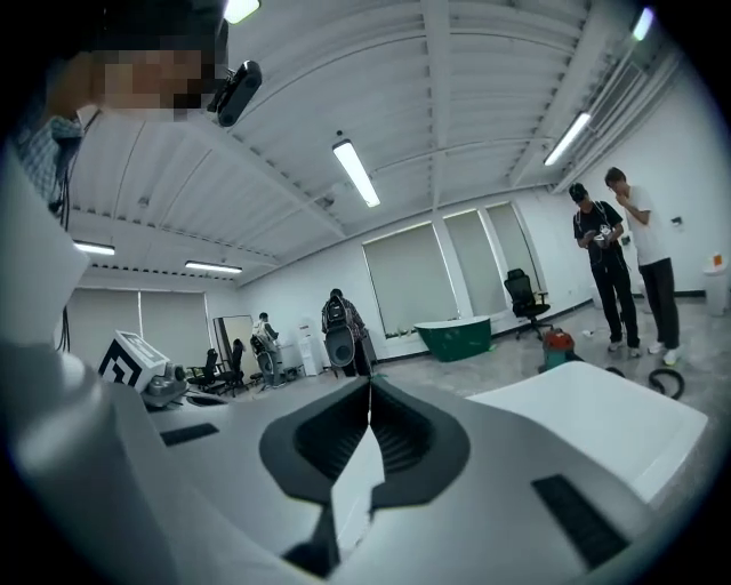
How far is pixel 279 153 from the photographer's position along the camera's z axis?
4.641 feet

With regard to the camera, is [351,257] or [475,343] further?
[351,257]

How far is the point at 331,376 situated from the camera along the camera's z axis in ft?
10.498

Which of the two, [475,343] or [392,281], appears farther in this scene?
[392,281]

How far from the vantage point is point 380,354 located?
330.8 centimetres

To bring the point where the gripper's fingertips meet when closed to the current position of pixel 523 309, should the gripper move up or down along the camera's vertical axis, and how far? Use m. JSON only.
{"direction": "down", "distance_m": 0.242}

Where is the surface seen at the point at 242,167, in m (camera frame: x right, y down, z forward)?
(-1.244, -1.218, 1.240)

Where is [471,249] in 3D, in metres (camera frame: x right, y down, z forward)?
(1.951, -0.803, 2.984)

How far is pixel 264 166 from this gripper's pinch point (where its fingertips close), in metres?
2.206

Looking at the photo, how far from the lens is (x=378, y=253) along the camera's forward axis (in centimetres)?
353.0

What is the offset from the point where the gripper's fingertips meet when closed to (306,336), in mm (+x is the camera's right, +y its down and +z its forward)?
(-1392, 950, 3526)

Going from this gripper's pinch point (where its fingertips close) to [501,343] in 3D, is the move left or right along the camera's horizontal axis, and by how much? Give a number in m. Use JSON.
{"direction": "right", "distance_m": 2.164}

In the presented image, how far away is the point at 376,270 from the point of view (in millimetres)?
3530

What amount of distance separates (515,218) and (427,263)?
2079 millimetres

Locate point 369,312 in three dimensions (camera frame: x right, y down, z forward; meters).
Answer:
(-0.002, 0.425, 3.437)

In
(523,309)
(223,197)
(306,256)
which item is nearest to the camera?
(223,197)

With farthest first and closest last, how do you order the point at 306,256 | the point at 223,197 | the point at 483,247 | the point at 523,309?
the point at 306,256, the point at 483,247, the point at 523,309, the point at 223,197

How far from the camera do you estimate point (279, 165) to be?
156.0cm

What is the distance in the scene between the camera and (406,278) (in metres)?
3.367

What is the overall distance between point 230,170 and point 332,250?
250.2cm

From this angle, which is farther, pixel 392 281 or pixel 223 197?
pixel 392 281

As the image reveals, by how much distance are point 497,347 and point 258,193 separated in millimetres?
4096

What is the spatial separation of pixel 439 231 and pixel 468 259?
0.799m

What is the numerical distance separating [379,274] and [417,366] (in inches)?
74.24

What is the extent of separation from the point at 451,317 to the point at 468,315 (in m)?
0.321

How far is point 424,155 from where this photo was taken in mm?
1692

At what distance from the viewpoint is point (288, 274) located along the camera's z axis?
156.73 inches
